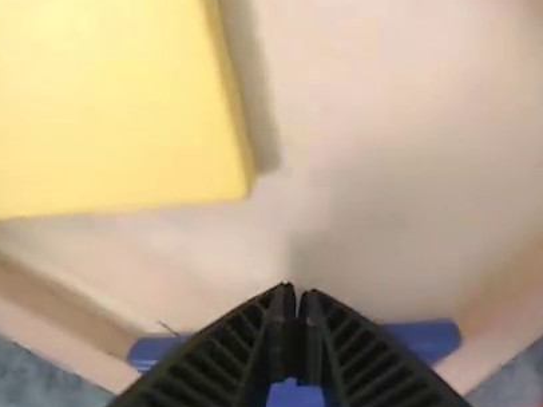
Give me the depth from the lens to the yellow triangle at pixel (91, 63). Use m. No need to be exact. 0.11 m.
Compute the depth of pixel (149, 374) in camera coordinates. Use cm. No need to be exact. 10 cm.
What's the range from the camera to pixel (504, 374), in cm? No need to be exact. 14 cm.
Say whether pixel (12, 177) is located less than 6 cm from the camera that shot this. No.
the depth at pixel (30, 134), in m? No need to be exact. 0.12 m.
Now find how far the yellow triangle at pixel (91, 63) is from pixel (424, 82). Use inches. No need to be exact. 2 in.
